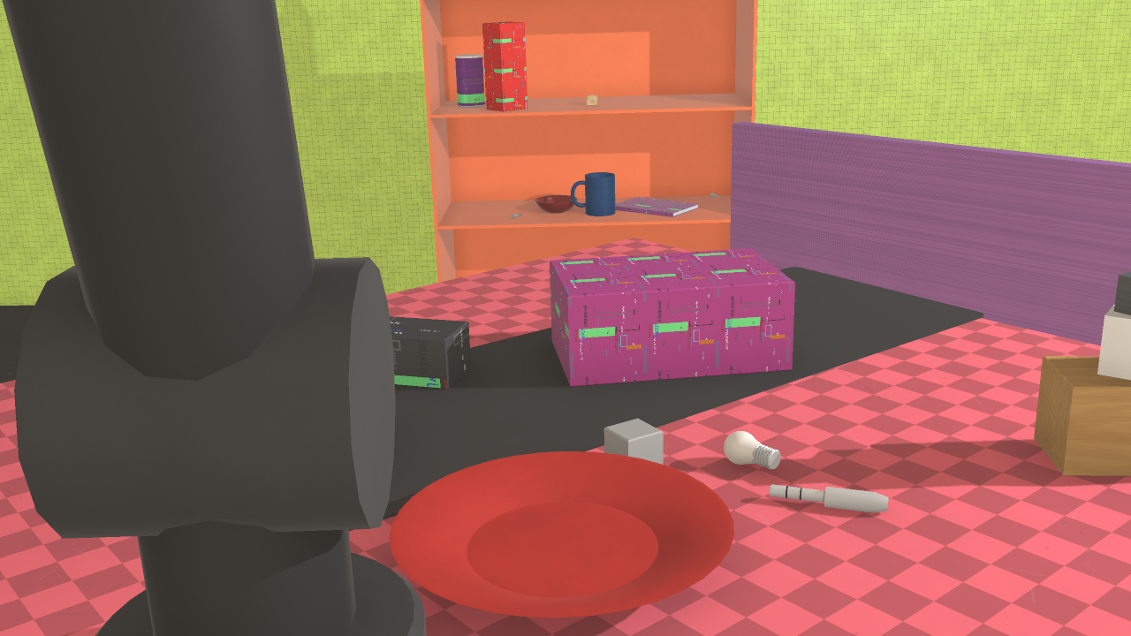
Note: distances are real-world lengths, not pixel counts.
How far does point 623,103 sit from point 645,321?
1.951 metres

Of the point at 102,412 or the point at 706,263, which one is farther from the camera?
the point at 706,263

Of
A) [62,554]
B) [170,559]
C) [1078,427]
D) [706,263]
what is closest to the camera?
[170,559]

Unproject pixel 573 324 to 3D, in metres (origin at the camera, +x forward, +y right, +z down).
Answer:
(0.759, 0.006, 0.005)

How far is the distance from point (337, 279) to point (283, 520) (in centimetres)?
8.6

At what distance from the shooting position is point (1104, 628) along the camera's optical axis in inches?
18.89

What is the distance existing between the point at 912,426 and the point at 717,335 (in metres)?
0.149

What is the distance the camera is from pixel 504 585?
520 mm

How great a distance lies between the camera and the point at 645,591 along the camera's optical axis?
0.494 meters

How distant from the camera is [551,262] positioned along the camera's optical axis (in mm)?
841

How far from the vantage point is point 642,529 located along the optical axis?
56.8cm

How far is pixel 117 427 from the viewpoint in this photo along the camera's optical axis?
0.360 meters

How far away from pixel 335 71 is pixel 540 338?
3.078 meters

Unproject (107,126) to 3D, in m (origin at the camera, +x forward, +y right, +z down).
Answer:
(0.317, -0.132, -0.055)

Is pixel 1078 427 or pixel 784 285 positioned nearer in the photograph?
pixel 1078 427

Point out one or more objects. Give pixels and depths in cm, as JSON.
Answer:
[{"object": "bulb", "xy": [750, 450], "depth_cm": 63.4}, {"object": "cube", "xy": [634, 440], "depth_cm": 62.7}]

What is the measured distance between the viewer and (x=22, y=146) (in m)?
3.827

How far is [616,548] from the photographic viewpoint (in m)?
0.549
